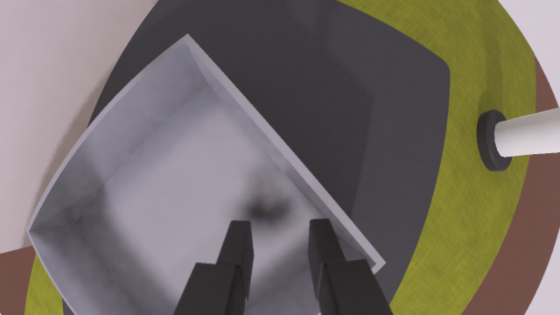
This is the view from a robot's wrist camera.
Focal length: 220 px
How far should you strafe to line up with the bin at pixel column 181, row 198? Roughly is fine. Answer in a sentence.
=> Lining my fingers up with the bin takes a sideways move of 9 cm left.
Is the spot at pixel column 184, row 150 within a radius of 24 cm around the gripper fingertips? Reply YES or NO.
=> YES
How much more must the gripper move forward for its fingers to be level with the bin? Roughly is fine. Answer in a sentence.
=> Looking down the gripper's axis, the fingertips are behind the bin by 8 cm.
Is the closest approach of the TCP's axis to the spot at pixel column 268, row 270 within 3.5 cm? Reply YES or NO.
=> NO
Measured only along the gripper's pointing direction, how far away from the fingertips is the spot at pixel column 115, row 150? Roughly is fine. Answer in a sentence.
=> Depth-wise, along the approach, the spot at pixel column 115, row 150 lies in front of the fingers by 6 cm.
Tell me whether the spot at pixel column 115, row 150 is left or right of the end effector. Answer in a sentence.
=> The side of the gripper that the spot at pixel column 115, row 150 is on is the left.
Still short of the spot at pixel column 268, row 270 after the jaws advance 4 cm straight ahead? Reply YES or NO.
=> YES
